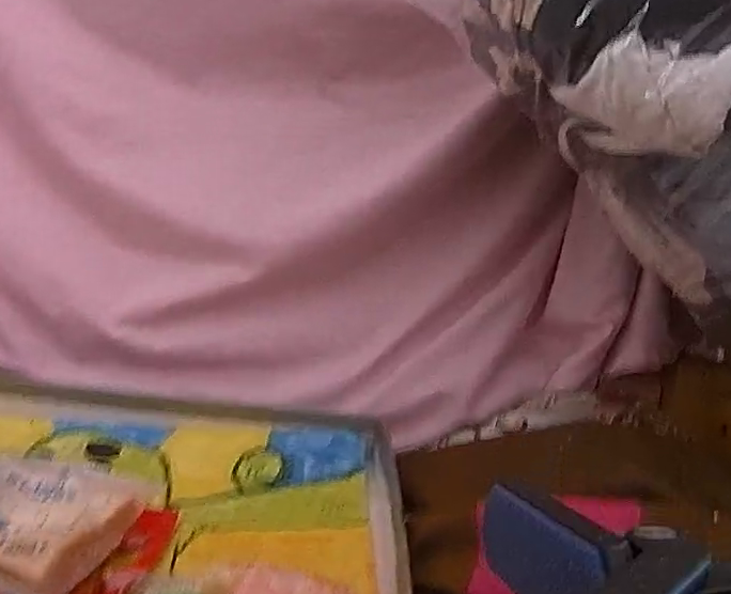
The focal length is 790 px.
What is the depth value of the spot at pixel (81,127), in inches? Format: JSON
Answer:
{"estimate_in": 22}
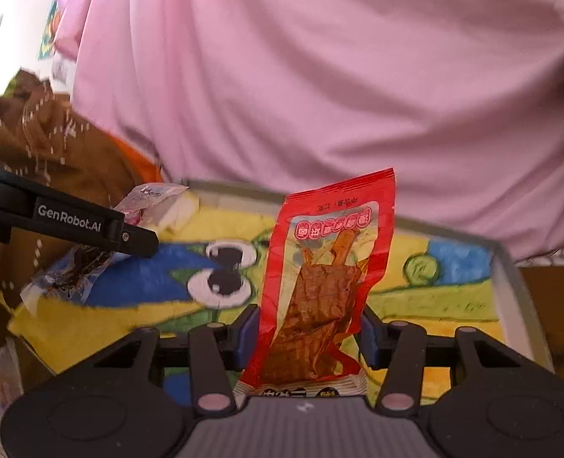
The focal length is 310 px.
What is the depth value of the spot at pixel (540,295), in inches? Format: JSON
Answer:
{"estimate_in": 7}
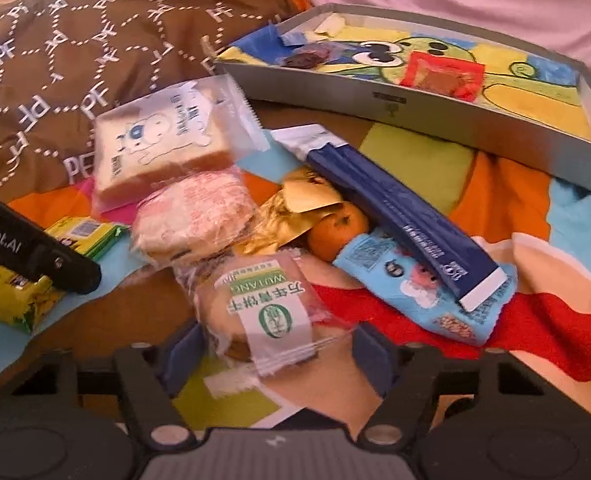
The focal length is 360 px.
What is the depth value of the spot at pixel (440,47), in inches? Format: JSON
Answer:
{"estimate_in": 14}
